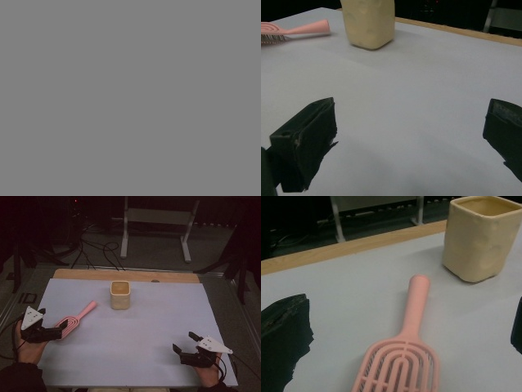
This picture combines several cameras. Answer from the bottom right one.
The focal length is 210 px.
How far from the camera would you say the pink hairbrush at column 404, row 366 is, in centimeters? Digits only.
19.3
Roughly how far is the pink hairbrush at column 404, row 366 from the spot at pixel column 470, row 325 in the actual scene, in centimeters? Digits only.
12.3
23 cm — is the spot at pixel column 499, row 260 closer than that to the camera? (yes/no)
No
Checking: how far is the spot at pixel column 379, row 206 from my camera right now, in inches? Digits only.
70.5
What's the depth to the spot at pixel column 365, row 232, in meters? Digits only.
1.892
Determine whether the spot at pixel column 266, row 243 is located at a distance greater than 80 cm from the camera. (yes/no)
Yes
